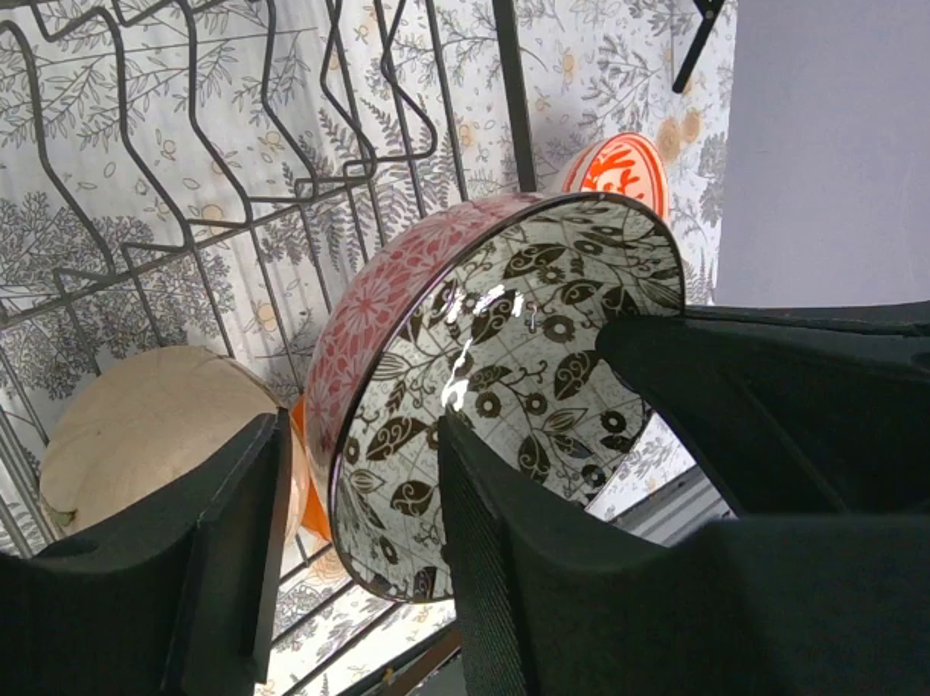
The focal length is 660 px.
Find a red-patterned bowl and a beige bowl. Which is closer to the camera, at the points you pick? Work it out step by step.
Red-patterned bowl: at (471, 314), depth ≈ 20.3 cm
Beige bowl: at (174, 399), depth ≈ 26.1 cm
Depths: 20.3 < 26.1
Closer to the camera: red-patterned bowl
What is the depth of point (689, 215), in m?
0.617
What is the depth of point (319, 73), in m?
0.348
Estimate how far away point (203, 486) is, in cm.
9.7
